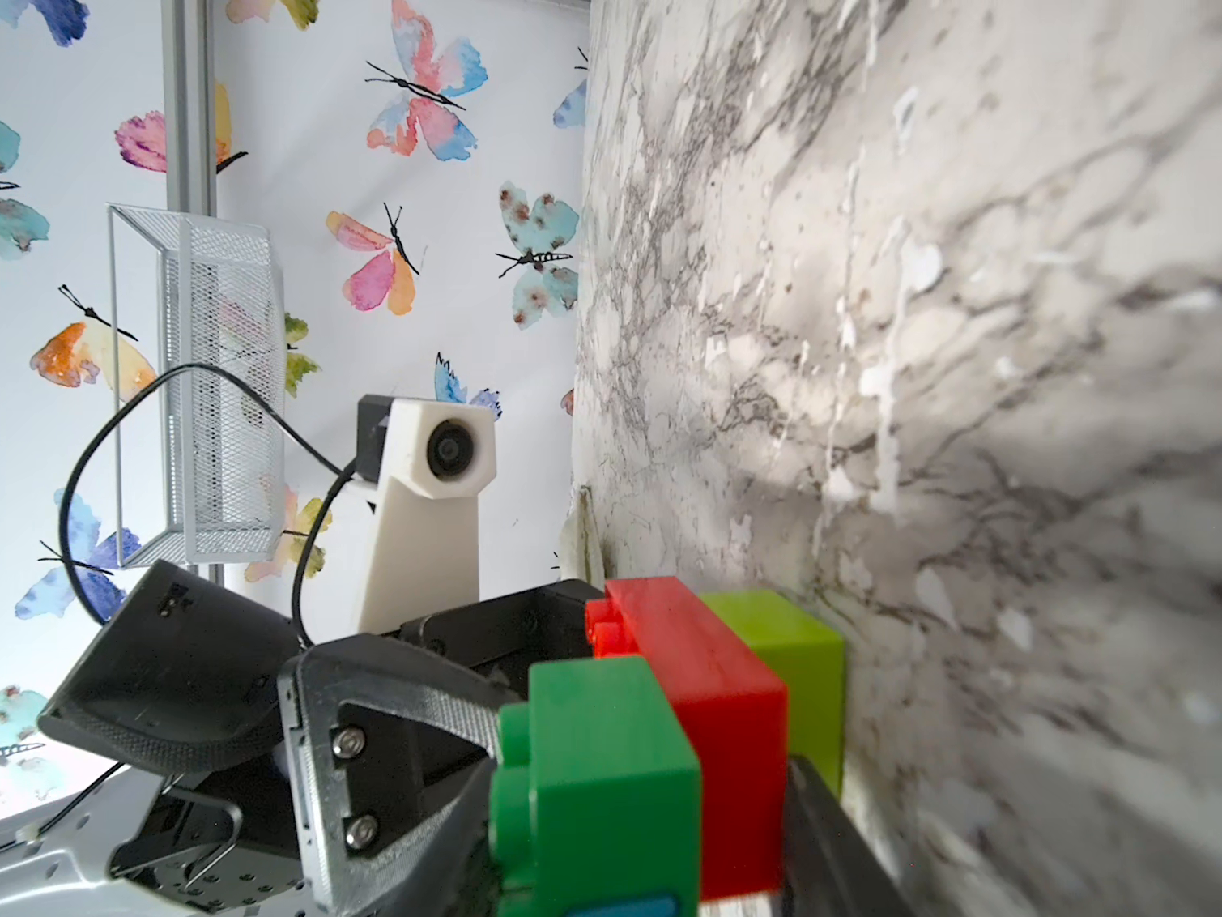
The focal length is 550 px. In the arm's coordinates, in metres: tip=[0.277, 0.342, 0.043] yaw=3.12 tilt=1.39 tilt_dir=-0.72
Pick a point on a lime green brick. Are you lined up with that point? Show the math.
Lime green brick: pixel (798, 646)
Spot straight below the gripper: (837, 781)
Gap right in the image ≈ 0.007 m (measured in the arm's xy plane; from this camera angle, the point appears left of the landing spot)
Gap up in the image ≈ 0.024 m
Image right, in the arm's axes = (cos(yaw), sin(yaw)) = (cos(3.12), sin(3.12)) = (-1.000, 0.022)
Image up, in the arm's axes = (-sin(yaw), cos(yaw)) = (-0.022, -1.000)
Move = gap right * image right + gap up * image up = 0.007 * (-1.000, 0.022) + 0.024 * (-0.022, -1.000) = (-0.008, -0.024) m
New position = tip + move = (0.277, 0.342) + (-0.008, -0.024) = (0.269, 0.318) m
Length of the move = sqrt((-0.008)^2 + (-0.024)^2) = 0.025 m
Lined up (within 0.02 m)? 0.025 >= 0.02, so no
